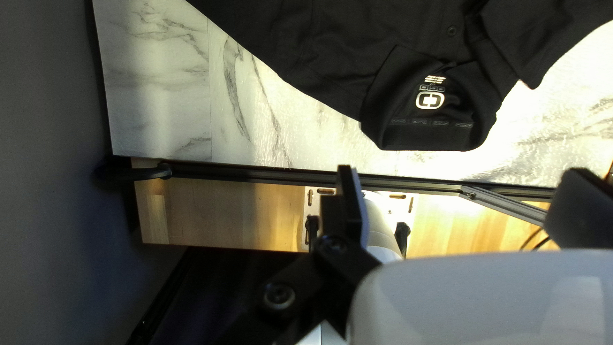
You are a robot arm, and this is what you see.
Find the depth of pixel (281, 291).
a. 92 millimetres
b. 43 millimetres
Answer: a.
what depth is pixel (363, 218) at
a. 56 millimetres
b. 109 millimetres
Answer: b.
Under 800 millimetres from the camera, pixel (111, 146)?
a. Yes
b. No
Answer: a.
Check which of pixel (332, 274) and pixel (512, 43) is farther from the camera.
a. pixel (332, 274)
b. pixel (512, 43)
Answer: b.
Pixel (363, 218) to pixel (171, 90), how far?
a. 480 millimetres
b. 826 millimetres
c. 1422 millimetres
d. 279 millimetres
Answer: a.
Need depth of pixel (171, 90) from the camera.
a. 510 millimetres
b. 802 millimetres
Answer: a.
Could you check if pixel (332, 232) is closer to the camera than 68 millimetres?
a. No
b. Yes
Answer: a.
